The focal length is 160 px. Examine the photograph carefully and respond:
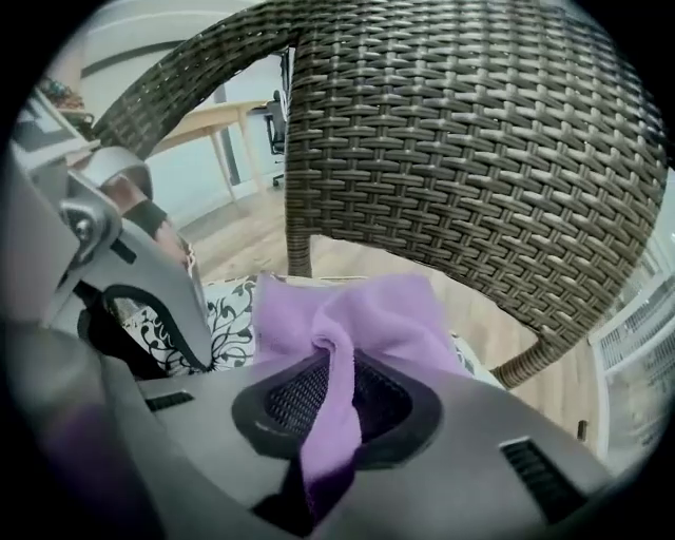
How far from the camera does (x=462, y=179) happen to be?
0.07 m

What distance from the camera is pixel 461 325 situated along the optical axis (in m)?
0.52

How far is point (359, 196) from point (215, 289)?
0.483 feet

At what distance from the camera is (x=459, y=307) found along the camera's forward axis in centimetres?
56.7

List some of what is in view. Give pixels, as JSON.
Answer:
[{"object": "cloth", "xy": [364, 311]}, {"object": "wicker backrest", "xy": [475, 138]}]

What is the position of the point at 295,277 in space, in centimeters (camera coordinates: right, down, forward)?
(-4.3, 0.8, 14.8)

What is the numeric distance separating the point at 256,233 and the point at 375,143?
949 millimetres

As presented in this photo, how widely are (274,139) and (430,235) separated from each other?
73.91 inches

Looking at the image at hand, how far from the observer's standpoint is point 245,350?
0.10 m

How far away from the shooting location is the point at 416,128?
0.07m

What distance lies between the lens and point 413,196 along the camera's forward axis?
88 mm

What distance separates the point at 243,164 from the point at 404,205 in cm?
191.0

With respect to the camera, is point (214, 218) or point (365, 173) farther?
point (214, 218)

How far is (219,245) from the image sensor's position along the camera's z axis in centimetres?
78.7

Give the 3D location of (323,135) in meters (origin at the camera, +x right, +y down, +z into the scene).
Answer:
(-0.011, -0.086, 0.084)

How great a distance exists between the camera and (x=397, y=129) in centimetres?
7.1

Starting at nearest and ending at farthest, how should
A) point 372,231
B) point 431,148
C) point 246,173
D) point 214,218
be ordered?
point 431,148 < point 372,231 < point 214,218 < point 246,173
